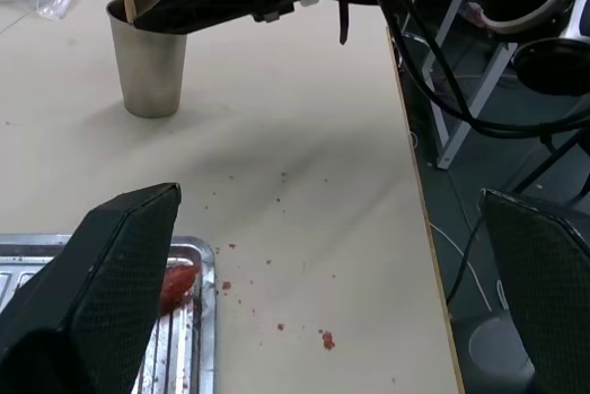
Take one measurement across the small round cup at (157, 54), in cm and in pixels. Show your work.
Actual span: about 5.5 cm
Edges: (116, 62), (185, 50)
Span in pixels = sqrt((185 - 116)^2 + (62 - 50)^2) = 70 px
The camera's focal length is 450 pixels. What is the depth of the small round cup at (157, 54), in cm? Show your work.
Distance from the camera = focal length * actual span / span in pixels = 450 * 5.5 / 70 = 35.4 cm
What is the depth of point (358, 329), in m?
0.25
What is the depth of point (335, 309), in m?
0.26
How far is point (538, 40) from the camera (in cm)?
30.6
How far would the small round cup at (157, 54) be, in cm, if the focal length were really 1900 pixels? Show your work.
Distance from the camera = focal length * actual span / span in pixels = 1900 * 5.5 / 70 = 149.3 cm
